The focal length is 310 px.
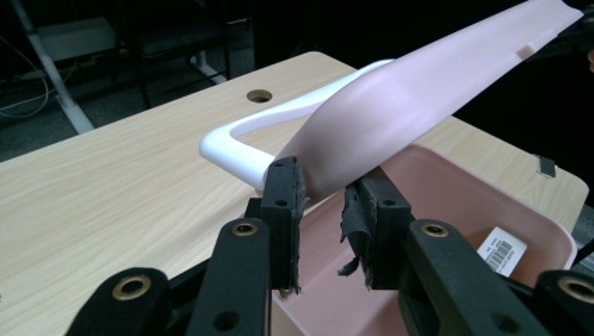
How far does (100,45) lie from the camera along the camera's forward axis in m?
1.44

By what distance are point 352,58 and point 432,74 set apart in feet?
3.98

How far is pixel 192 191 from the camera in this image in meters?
0.41

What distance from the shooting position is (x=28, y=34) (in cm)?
123.0

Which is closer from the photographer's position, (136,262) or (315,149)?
(315,149)

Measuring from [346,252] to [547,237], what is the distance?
188 millimetres

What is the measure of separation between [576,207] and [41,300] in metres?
0.67

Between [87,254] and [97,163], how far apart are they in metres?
0.15

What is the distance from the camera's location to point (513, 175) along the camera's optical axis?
0.47 metres

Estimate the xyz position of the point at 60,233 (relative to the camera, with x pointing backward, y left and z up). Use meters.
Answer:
(-0.350, 0.274, -0.076)

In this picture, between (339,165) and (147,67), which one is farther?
(147,67)

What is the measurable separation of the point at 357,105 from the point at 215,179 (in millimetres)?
365

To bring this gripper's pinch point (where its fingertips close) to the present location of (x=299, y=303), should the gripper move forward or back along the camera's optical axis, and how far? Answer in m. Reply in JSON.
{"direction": "forward", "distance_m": 0.197}

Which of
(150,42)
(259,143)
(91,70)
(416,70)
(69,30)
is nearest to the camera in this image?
(416,70)

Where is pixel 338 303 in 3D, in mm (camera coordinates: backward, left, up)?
(-314, -43, -140)

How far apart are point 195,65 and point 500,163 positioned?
1.86 m

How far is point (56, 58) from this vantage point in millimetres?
1374

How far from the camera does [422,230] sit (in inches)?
2.85

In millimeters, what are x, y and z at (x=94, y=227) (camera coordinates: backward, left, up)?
(-358, 240, -70)

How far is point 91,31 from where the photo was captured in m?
1.38

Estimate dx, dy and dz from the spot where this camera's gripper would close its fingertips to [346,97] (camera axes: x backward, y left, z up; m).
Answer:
(0.025, -0.005, 0.028)

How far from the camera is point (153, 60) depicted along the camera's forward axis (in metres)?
1.21

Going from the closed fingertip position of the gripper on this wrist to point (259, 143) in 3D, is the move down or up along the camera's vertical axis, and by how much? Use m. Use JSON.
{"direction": "up", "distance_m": 0.047}

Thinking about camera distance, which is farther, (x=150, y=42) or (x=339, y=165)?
(x=150, y=42)

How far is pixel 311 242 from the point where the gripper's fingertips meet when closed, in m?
0.18

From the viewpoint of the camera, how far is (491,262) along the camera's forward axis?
25.2 centimetres

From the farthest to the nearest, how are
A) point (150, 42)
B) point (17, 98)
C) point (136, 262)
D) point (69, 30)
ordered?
point (17, 98)
point (69, 30)
point (150, 42)
point (136, 262)
